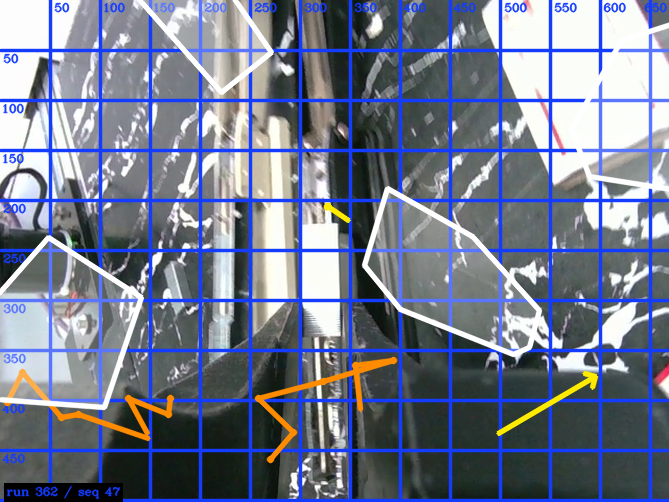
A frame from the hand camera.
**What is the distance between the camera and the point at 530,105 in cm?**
14.6

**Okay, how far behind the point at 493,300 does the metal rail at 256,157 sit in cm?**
7.3

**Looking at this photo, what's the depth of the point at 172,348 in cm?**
32.0

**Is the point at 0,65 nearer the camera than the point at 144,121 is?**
No

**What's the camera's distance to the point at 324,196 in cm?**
18.4

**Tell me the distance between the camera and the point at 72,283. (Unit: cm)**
44.4

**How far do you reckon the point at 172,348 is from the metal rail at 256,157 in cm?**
16.3

